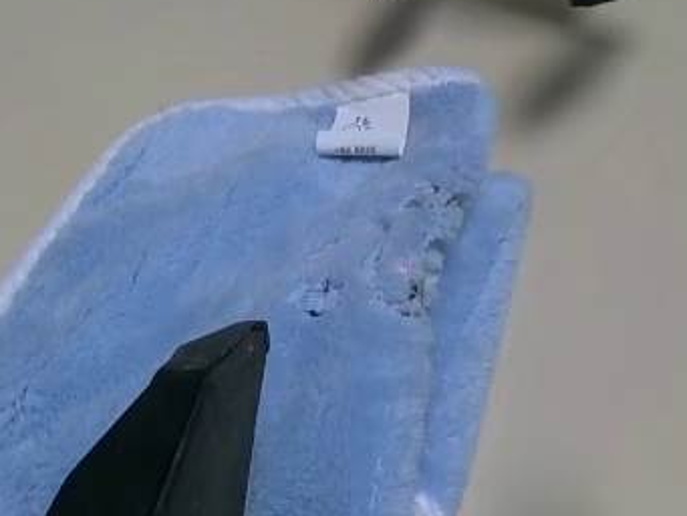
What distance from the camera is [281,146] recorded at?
0.269 m

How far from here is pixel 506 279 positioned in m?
0.238

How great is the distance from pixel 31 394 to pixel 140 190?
0.248ft

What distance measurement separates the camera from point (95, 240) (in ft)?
0.815

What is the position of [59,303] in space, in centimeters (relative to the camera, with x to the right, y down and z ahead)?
(-8.0, 1.3, 23.5)

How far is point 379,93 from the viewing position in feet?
0.911

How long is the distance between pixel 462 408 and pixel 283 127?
119mm

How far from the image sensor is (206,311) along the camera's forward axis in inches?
8.98

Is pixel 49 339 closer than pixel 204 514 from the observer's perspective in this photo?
No

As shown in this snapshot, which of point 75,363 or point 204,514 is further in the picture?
point 75,363

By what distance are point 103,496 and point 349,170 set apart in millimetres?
188

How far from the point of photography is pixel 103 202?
259mm

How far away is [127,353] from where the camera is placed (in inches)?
8.72

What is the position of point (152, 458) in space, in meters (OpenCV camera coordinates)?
(-0.020, 0.021, 0.087)

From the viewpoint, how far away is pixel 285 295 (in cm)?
22.8

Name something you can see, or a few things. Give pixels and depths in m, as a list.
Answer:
- small white label (359,134): 0.264 m
